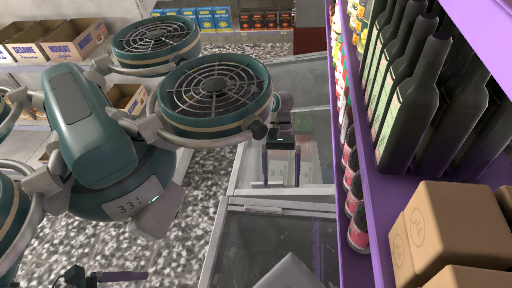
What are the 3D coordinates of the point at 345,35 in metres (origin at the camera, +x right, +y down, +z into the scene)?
(0.226, -0.274, 0.703)

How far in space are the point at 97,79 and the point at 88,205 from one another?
29.0cm

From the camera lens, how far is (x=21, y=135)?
257.8 cm

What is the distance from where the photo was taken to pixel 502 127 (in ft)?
1.043

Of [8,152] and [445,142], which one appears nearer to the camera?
[445,142]

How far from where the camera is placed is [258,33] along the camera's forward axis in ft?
11.603

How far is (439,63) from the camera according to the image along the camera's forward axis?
0.284 m

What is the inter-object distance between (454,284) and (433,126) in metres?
0.203

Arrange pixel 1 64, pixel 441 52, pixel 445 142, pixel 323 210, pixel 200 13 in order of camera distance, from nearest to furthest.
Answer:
pixel 441 52
pixel 445 142
pixel 323 210
pixel 1 64
pixel 200 13

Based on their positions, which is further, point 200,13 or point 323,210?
point 200,13

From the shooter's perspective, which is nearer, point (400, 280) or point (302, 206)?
point (400, 280)

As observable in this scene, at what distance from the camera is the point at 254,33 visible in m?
3.544

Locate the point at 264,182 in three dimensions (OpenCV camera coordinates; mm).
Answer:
(25, 112, 813)

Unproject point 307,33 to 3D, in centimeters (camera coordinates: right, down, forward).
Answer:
(43.3, -92.9, 234.5)

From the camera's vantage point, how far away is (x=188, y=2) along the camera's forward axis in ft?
12.489

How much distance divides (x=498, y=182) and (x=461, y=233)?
238 millimetres

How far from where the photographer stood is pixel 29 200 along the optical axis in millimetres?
482

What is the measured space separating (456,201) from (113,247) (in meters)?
2.151

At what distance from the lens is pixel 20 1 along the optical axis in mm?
1702

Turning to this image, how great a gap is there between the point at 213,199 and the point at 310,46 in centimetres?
153.0

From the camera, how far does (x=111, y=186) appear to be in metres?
0.578

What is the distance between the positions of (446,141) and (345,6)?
61.6cm

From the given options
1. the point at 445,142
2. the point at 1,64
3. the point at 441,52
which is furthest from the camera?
the point at 1,64
